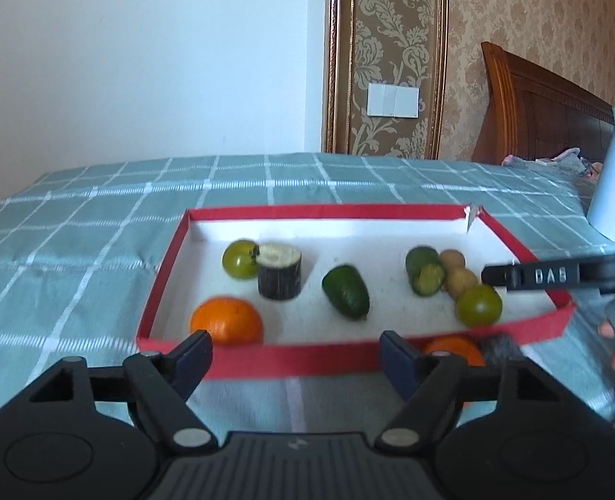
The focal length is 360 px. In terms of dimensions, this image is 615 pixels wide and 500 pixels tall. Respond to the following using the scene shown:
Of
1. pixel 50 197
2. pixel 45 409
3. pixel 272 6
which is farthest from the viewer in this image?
pixel 272 6

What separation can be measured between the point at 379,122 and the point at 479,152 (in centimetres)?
46.5

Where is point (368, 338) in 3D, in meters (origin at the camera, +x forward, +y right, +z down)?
(0.233, 0.041, 0.060)

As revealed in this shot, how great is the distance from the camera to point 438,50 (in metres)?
0.857

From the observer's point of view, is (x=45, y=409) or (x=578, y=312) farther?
(x=578, y=312)

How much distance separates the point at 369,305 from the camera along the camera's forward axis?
243mm

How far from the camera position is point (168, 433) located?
0.060 meters

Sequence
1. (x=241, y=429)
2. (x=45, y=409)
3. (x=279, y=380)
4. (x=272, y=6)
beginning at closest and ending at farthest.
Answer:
(x=45, y=409), (x=241, y=429), (x=279, y=380), (x=272, y=6)

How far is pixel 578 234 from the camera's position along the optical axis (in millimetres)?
410

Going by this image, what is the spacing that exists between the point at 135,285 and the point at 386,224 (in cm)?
24.7

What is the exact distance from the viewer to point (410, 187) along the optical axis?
1.681ft

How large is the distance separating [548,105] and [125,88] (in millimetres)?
1476

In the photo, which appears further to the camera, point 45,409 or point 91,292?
point 91,292

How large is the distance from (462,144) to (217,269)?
1091 mm

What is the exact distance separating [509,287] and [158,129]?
2.632 feet

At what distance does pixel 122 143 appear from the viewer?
2.415ft

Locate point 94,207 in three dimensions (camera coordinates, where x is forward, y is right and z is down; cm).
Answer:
(40.9, -28.4, -5.6)

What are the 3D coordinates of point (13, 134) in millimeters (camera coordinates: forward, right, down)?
(597, -706, -279)

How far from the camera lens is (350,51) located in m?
0.756

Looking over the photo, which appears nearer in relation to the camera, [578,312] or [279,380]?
[279,380]

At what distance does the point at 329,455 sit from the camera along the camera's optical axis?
5.6 cm

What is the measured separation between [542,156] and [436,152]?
55.8 cm

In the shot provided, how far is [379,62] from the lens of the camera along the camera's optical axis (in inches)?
31.69
